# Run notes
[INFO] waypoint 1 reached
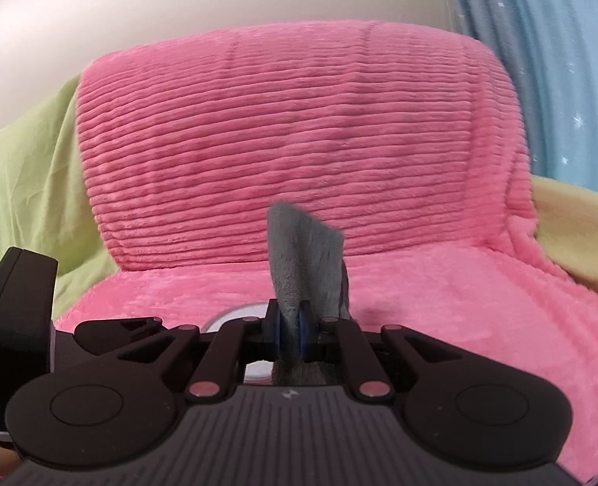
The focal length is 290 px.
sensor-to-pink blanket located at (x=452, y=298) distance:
327 millimeters
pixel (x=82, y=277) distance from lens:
486 millimeters
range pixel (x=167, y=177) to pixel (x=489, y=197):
526 millimeters
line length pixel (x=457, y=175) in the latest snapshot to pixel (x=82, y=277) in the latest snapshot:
746 millimeters
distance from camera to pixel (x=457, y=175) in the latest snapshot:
422 millimeters
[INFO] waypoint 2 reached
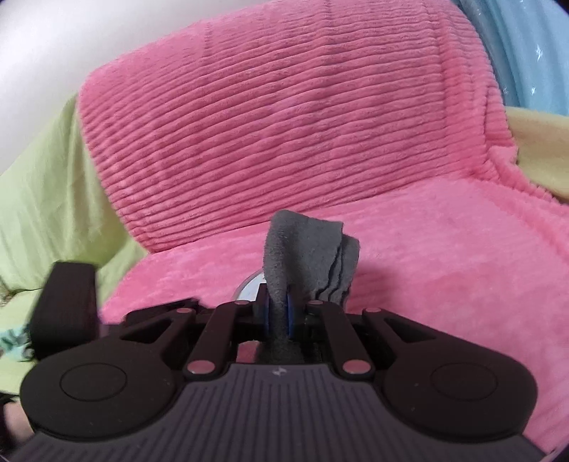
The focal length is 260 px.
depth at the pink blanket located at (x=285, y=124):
388 millimeters
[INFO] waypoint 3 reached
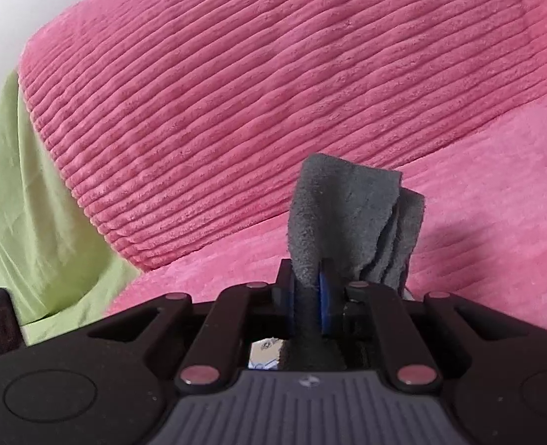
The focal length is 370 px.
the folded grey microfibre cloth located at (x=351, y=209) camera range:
151 millimeters
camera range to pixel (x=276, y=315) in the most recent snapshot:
96 millimeters
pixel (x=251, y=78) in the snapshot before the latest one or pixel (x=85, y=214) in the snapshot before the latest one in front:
pixel (x=251, y=78) in the snapshot before the latest one
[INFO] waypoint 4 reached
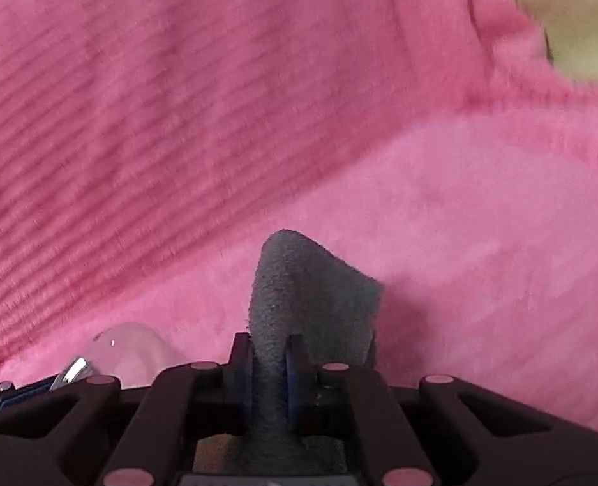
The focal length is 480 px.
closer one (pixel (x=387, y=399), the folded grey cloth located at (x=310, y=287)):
pixel (x=387, y=399)
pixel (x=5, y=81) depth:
381 millimeters
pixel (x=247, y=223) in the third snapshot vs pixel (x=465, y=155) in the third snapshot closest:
pixel (x=465, y=155) in the third snapshot
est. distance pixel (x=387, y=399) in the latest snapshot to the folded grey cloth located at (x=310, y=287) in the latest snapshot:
75 millimeters
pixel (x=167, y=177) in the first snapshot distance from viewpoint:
403 millimeters
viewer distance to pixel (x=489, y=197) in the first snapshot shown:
414 millimeters
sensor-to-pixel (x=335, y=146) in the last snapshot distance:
487 millimeters
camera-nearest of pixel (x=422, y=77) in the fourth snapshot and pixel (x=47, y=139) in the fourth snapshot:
pixel (x=47, y=139) in the fourth snapshot
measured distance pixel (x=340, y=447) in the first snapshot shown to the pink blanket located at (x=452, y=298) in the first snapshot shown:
344 millimeters
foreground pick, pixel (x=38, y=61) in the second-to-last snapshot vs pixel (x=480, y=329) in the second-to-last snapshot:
pixel (x=480, y=329) in the second-to-last snapshot
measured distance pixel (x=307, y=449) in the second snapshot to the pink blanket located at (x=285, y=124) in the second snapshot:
410 millimeters
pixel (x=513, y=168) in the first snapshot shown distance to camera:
386 millimeters
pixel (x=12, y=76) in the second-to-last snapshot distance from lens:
487 millimeters
